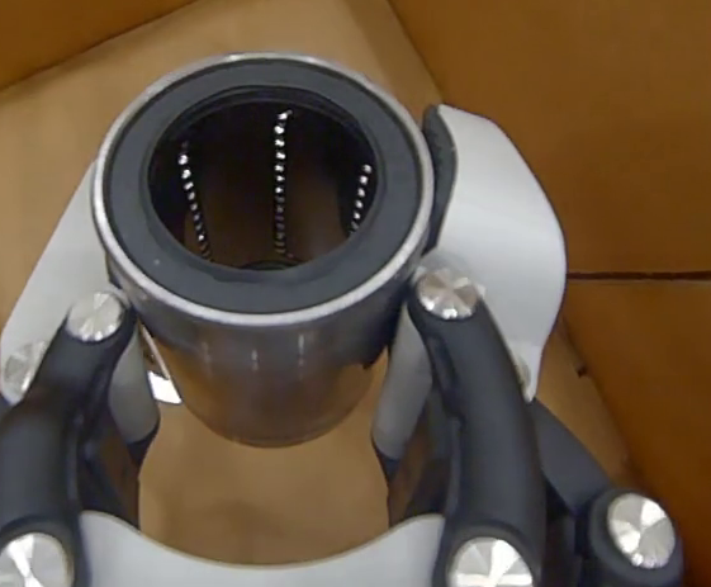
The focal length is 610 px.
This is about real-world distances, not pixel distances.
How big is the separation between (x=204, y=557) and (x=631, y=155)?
17.8 centimetres

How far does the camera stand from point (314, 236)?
128mm

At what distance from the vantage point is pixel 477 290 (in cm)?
9.3

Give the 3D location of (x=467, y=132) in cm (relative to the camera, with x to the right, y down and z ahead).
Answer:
(1.8, -2.7, 10.4)

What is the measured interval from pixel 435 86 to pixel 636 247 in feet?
0.315

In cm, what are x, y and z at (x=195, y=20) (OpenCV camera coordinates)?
(-5.9, -9.7, 20.2)

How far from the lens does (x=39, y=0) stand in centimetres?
16.2

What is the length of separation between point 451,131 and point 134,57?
151 mm

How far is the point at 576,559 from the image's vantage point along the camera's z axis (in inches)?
3.11

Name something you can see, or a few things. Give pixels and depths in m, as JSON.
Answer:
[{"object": "linear bearing", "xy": [268, 348], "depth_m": 0.089}]

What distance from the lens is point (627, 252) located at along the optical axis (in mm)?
146

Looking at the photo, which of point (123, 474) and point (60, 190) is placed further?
point (60, 190)

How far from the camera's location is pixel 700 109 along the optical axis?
97 millimetres

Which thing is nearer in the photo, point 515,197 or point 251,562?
point 515,197

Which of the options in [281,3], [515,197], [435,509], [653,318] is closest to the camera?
[435,509]

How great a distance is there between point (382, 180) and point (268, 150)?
2.7 cm

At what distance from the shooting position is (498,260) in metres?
0.097

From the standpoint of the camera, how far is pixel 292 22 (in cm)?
20.3
